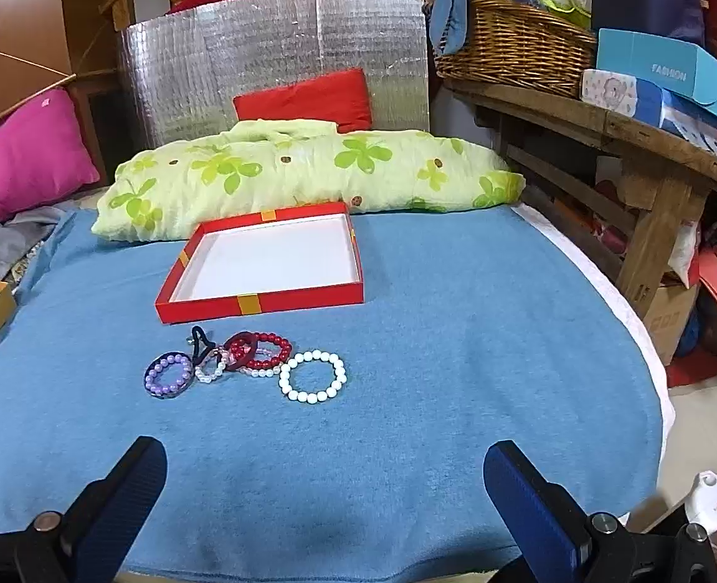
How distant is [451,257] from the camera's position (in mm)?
555

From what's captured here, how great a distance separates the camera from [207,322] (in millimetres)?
448

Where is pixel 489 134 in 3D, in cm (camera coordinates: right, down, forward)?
(46.5, -55.2, 120.6)

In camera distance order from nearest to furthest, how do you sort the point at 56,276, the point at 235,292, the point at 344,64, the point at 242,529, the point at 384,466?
the point at 242,529, the point at 384,466, the point at 235,292, the point at 56,276, the point at 344,64

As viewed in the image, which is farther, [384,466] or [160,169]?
[160,169]

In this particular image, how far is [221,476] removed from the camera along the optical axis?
0.278 metres

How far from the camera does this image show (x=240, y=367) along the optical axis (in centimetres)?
37.4

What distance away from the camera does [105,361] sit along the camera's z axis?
39.2 centimetres

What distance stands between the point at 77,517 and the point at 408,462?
271 millimetres

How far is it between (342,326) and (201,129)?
1050 mm

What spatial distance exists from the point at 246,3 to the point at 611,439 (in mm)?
1304

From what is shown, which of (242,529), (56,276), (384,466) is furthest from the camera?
(56,276)

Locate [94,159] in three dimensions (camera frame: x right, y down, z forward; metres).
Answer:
(-0.801, -0.434, 0.931)

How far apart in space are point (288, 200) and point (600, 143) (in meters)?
0.532

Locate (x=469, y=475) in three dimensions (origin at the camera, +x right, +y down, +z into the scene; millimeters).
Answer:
(93, 146, 276)

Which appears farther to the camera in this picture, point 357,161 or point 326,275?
point 357,161

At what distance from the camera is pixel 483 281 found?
500 mm

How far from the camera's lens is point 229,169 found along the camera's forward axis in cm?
63.6

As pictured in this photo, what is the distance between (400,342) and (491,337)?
103mm

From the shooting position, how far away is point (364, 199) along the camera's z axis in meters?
0.657

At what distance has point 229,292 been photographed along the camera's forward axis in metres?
0.493

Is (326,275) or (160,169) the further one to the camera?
(160,169)

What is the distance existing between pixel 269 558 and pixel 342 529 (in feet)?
0.196
